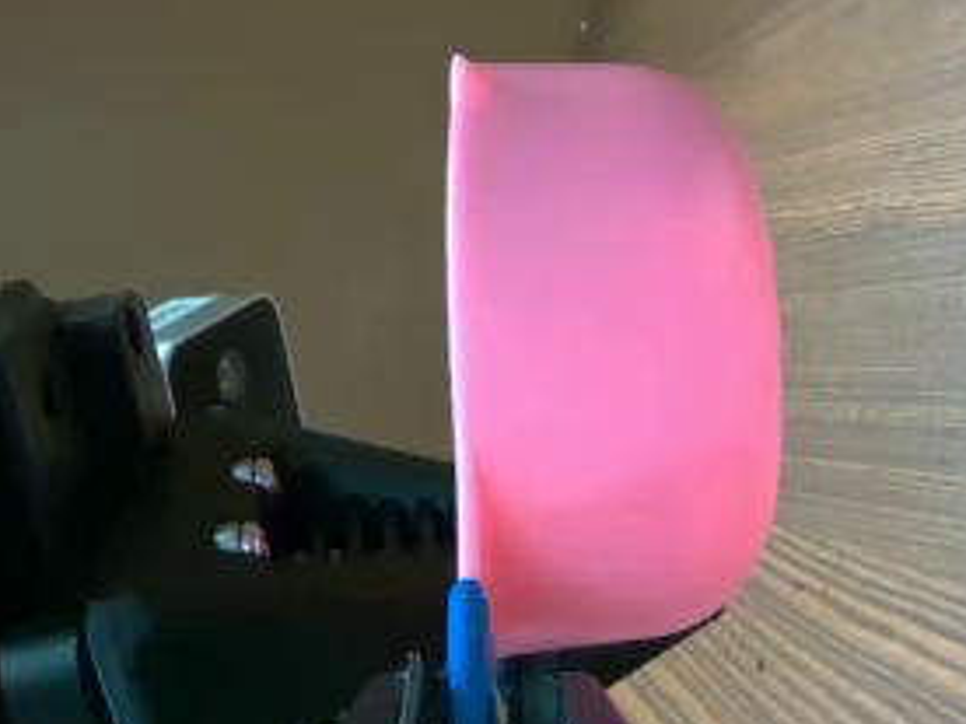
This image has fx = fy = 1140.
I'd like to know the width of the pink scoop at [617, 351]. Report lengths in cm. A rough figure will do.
About 3 centimeters, judging by the image.

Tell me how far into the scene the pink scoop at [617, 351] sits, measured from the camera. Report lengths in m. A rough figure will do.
The camera is 0.10 meters from the pink scoop at [617, 351].

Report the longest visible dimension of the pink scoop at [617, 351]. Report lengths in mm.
Somewhere around 58 millimeters.

